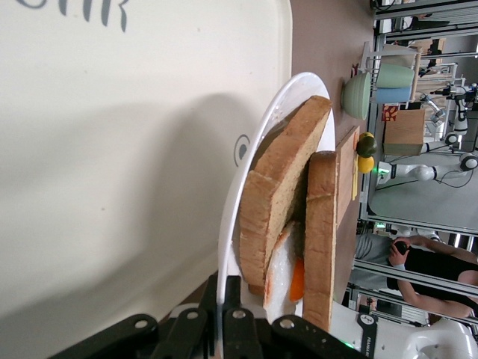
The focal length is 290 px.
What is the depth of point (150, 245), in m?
0.197
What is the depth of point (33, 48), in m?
0.125
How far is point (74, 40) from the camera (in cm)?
14.0
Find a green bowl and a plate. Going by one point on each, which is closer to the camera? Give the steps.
Green bowl: at (355, 91), depth ≈ 71.6 cm
Plate: at (306, 85), depth ≈ 18.7 cm
Compare the depths: 18.7 < 71.6
Closer to the camera: plate
